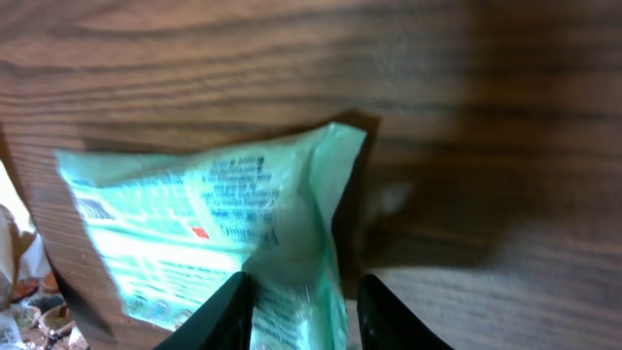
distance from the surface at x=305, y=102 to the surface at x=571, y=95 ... 6.2 centimeters.
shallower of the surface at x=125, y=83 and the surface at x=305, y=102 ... The surface at x=305, y=102.
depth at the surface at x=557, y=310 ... 8.5 centimeters.
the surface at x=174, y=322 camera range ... 12.5 centimeters.
